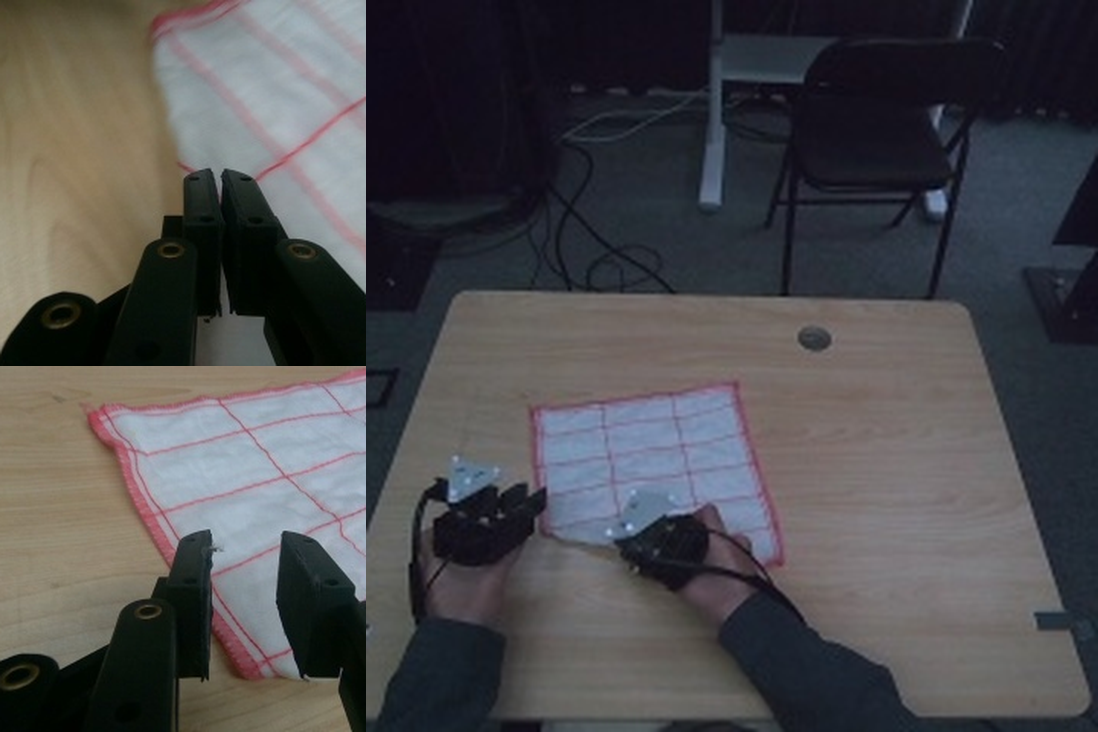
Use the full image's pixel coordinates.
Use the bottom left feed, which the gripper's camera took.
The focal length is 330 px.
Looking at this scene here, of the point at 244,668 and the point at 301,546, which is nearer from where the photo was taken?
the point at 301,546

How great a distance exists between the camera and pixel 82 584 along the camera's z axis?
0.16 metres

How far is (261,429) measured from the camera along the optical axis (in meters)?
0.23

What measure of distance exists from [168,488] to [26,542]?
0.258 ft

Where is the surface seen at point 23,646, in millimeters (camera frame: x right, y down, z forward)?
(-64, 39, 140)

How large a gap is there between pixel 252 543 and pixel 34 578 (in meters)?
0.11

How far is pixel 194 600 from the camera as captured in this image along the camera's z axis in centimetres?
7.7

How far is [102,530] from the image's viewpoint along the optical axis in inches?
6.87

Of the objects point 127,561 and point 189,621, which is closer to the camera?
point 189,621

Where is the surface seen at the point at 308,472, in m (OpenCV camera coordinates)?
(0.083, -0.051, 0.211)

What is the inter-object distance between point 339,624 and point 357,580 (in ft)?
0.36

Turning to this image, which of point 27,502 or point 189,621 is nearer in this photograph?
point 189,621

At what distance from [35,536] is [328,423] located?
0.717 ft

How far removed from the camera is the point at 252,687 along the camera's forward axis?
0.444ft

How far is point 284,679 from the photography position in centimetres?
13.7

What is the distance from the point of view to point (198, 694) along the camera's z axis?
0.436 ft

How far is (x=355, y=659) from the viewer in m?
0.07

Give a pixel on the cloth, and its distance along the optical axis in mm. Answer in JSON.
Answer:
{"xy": [319, 481], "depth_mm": 207}
